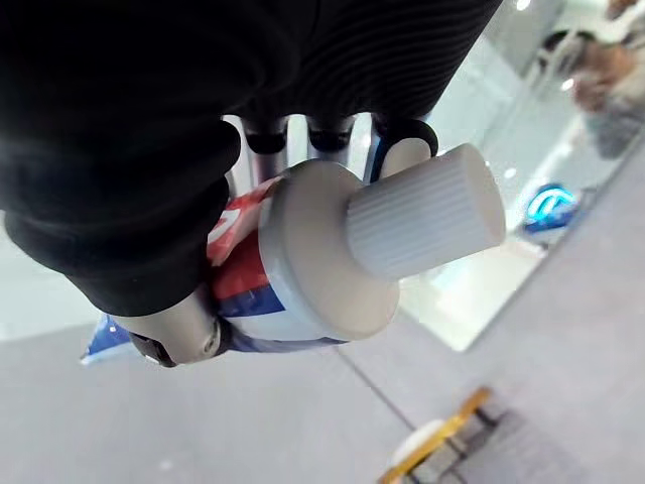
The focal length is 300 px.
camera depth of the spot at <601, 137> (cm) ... 33.1
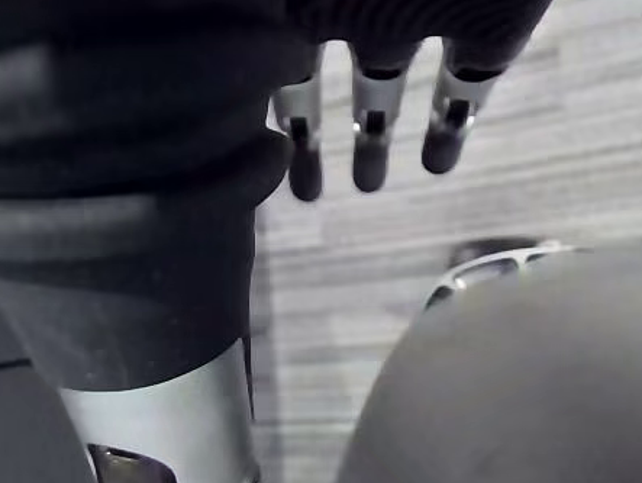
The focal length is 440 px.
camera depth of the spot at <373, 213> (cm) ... 58.9
